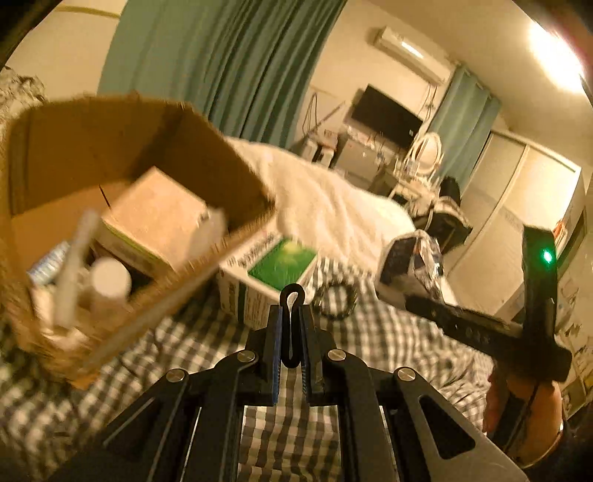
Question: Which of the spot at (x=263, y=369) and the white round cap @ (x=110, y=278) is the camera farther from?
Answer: The white round cap @ (x=110, y=278).

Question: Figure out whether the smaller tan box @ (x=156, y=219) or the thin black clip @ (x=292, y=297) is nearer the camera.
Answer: The thin black clip.

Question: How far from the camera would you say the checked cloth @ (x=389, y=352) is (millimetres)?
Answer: 254 millimetres.

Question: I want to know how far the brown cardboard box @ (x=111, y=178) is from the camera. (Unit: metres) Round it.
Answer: 0.23 metres.

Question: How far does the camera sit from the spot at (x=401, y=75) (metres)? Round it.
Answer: 1.59 metres.

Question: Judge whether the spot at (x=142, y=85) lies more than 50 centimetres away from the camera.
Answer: Yes.

